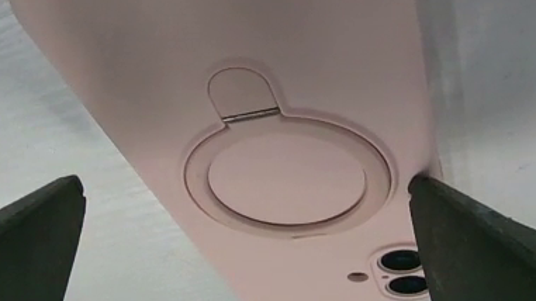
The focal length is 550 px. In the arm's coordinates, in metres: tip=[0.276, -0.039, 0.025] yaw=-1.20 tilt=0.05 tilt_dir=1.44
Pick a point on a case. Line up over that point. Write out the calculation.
Case: pixel (249, 59)
Where the gripper would land: (246, 177)
Gap right in the image: about 0.001 m
Gap up in the image: about 0.043 m
Image right, in the arm's axes = (cos(yaw), sin(yaw)) = (cos(-1.20), sin(-1.20)) = (0.362, -0.932)
Image up, in the arm's axes = (-sin(yaw), cos(yaw)) = (0.932, 0.362)
Move = gap right * image right + gap up * image up = 0.001 * (0.362, -0.932) + 0.043 * (0.932, 0.362) = (0.040, 0.015) m
New position = tip + move = (0.276, -0.039) + (0.040, 0.015) = (0.316, -0.024) m
Distance to move = sqrt(0.040^2 + 0.015^2) = 0.043 m
Lined up to begin with (within 0.02 m)? 0.043 >= 0.02, so no
